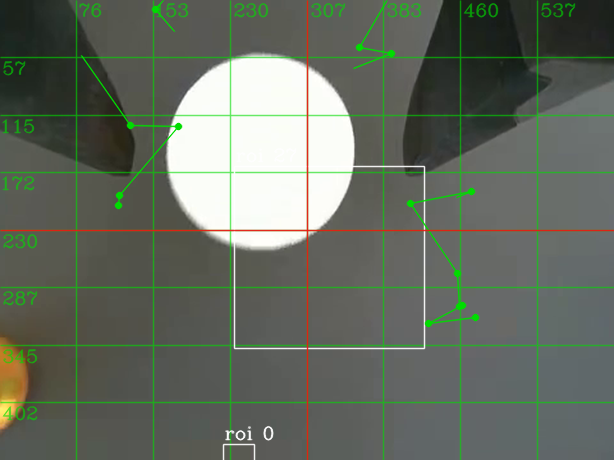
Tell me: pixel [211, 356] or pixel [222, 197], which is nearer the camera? Pixel [222, 197]
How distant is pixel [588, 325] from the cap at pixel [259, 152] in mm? 160 mm
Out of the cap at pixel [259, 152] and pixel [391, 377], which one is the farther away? Pixel [391, 377]
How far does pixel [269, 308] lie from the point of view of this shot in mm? 165 mm
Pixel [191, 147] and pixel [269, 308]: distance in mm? 85 mm
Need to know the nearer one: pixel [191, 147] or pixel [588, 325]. Pixel [191, 147]
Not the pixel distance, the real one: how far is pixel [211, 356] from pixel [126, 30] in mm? 134 mm
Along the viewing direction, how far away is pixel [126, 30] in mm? 165 mm
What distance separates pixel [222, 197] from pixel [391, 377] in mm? 110 mm
